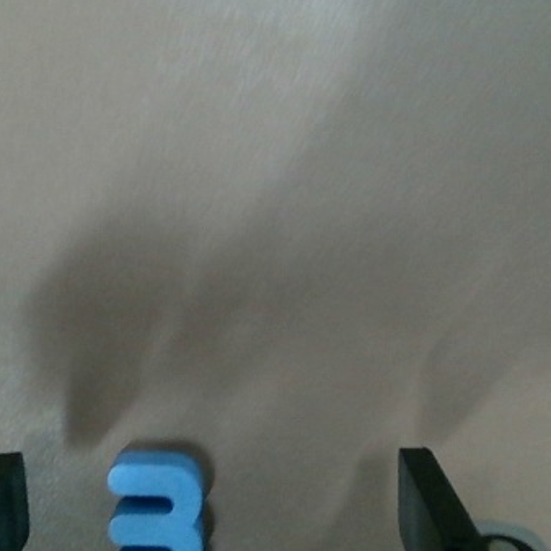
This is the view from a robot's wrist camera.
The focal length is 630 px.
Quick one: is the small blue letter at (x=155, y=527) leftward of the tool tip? Yes
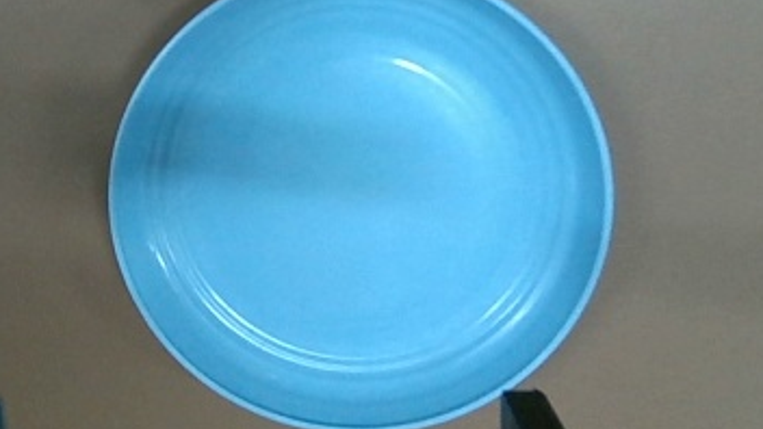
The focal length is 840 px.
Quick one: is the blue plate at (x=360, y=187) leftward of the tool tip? No
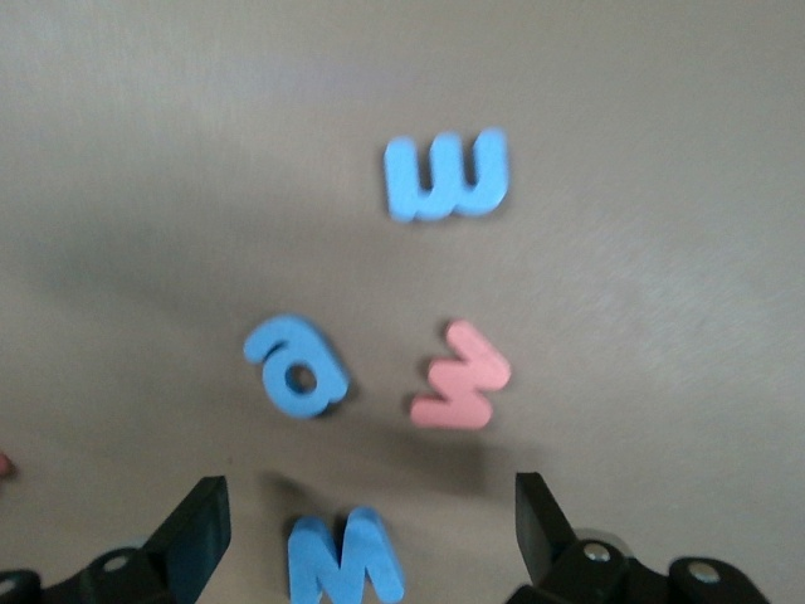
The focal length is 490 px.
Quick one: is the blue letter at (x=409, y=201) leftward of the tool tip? No
